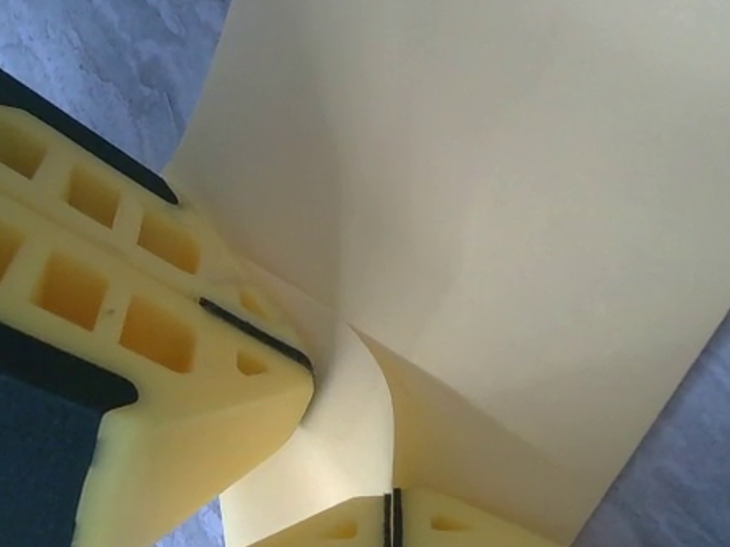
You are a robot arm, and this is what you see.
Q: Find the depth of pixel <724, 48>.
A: 0.069 m.
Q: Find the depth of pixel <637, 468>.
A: 0.076 m.
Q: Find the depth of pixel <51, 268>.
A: 0.077 m.
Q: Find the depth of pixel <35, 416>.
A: 0.065 m.
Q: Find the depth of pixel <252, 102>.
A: 0.113 m.
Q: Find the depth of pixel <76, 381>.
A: 0.067 m.
